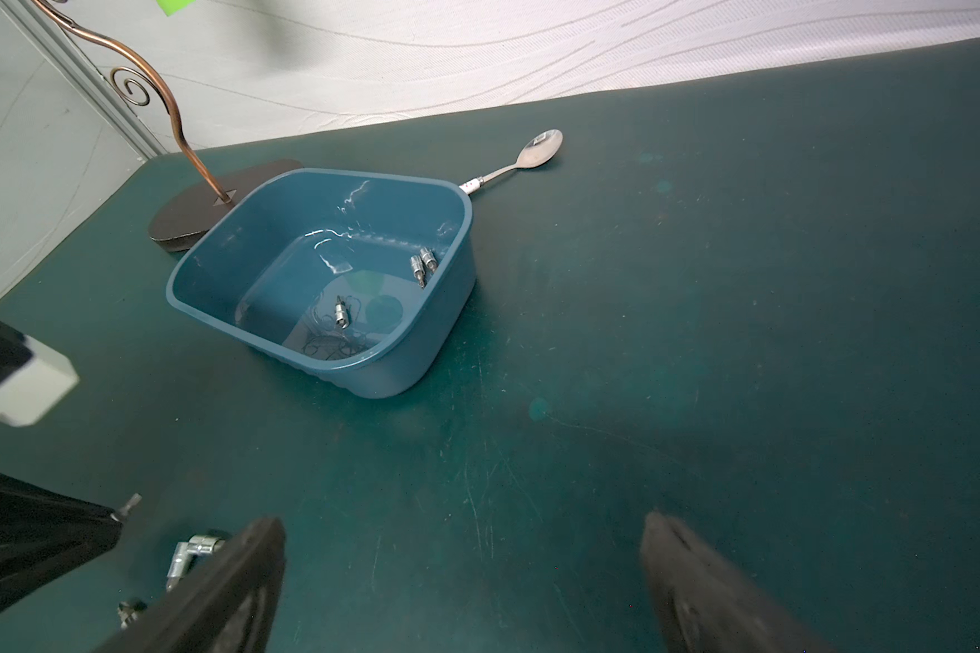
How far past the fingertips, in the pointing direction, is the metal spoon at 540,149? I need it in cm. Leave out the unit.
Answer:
36.4
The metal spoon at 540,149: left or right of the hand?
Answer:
right
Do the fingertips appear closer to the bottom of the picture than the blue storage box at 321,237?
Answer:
Yep
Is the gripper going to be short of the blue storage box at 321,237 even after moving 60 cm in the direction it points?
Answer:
Nope
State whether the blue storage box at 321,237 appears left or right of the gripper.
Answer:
left
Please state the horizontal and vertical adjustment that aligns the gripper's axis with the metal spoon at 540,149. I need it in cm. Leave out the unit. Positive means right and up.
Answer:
(8.9, 6.9)
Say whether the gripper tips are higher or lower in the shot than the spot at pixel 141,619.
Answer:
Higher
